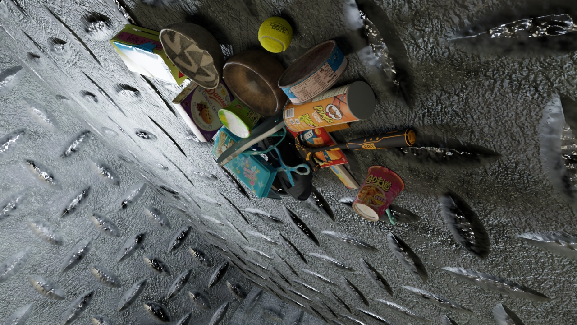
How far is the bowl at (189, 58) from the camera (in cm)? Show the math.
Edges: (164, 27), (218, 85)
Physical size across the line of sight ≈ 18.8 cm
Apparent size = sqrt((218 - 164)^2 + (85 - 27)^2) = 79 px
Focal length ≈ 410 px
Distance from the camera = focal length * physical size / apparent size = 410 * 18.8 / 79 = 97.6 cm
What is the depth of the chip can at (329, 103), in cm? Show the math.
Edges: (284, 123), (374, 94)
Physical size across the line of sight ≈ 19.9 cm
Apparent size = sqrt((374 - 284)^2 + (123 - 94)^2) = 95 px
Distance from the camera = focal length * physical size / apparent size = 410 * 19.9 / 95 = 85.9 cm
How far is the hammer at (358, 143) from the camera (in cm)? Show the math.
Edges: (297, 149), (415, 140)
Physical size across the line of sight ≈ 26.6 cm
Apparent size = sqrt((415 - 297)^2 + (149 - 140)^2) = 118 px
Distance from the camera = focal length * physical size / apparent size = 410 * 26.6 / 118 = 92.4 cm
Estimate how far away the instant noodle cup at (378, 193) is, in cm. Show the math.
Edges: (390, 169), (366, 219)
Physical size across the line of sight ≈ 13.3 cm
Apparent size = sqrt((390 - 366)^2 + (219 - 169)^2) = 55 px
Distance from the camera = focal length * physical size / apparent size = 410 * 13.3 / 55 = 99.1 cm
